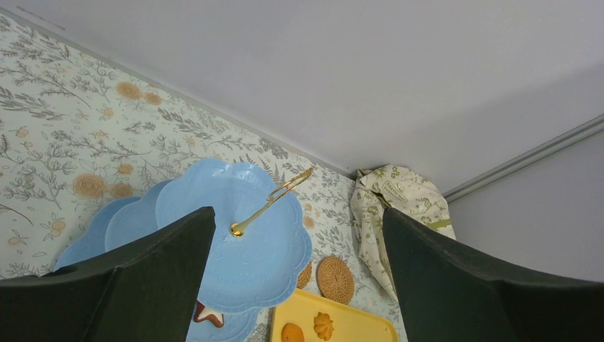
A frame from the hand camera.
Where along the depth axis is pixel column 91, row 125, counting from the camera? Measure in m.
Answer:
0.468
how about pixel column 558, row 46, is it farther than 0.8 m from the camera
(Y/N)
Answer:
N
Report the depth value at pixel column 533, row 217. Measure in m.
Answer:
0.787
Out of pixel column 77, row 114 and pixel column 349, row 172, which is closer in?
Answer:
pixel column 77, row 114
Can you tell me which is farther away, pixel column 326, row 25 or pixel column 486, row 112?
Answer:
pixel column 486, row 112
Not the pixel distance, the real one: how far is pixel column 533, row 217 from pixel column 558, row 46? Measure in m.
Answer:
0.428
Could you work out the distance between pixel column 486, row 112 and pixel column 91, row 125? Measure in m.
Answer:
0.792
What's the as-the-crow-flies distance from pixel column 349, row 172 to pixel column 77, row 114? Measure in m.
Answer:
0.622
